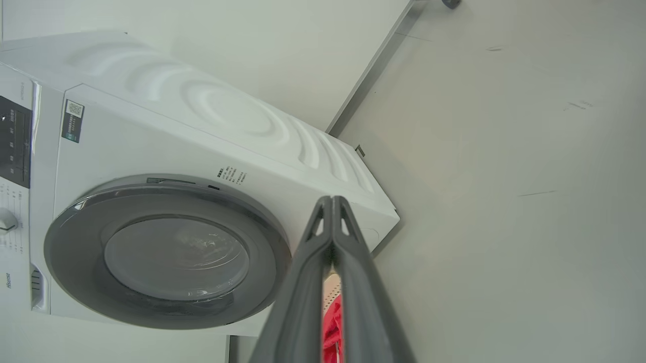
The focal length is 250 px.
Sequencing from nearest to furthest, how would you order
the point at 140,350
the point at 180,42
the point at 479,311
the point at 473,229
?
the point at 479,311, the point at 473,229, the point at 180,42, the point at 140,350

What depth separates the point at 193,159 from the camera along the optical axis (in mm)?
422

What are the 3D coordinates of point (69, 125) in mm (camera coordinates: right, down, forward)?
(-363, -108, 345)

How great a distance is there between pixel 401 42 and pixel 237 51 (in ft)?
2.194

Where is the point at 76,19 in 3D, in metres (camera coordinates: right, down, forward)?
(-0.715, -0.525, 0.680)

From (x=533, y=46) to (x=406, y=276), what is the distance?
0.585m

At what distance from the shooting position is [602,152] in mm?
361

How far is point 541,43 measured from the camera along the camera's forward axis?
1.691 feet

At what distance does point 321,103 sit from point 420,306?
2.605ft

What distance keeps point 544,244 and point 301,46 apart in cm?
86.9

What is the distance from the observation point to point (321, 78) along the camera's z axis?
3.050ft

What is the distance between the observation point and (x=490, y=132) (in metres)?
0.543

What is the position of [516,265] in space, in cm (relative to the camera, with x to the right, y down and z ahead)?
(31.7, 10.8, 40.2)

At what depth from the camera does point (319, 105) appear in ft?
3.245

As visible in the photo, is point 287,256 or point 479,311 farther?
point 287,256

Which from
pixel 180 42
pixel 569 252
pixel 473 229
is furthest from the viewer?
pixel 180 42

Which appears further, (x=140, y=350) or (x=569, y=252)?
(x=140, y=350)

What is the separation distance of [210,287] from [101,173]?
368mm

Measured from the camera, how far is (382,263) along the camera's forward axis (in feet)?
2.162

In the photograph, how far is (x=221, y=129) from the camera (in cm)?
47.2

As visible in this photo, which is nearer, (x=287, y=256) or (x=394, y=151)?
(x=287, y=256)

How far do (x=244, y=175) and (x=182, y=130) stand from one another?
11.9 centimetres

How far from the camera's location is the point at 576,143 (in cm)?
39.7
